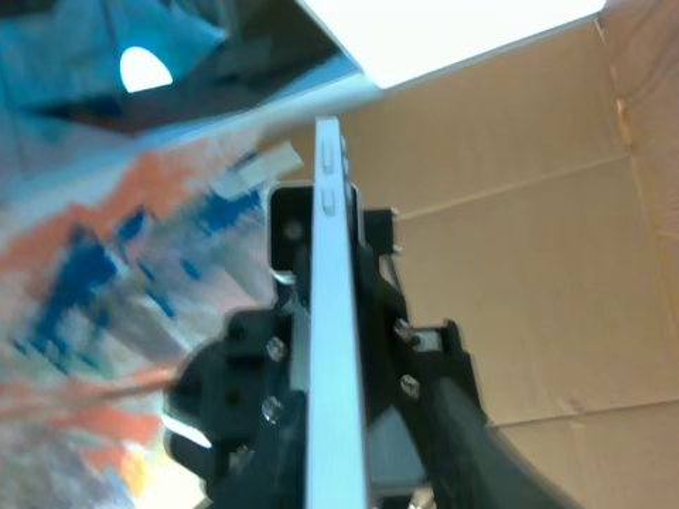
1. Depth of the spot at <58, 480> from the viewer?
1078 millimetres
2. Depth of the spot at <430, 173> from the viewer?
761 millimetres
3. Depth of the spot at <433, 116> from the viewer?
752 millimetres
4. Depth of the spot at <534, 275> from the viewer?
723 millimetres
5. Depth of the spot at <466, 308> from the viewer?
762 millimetres
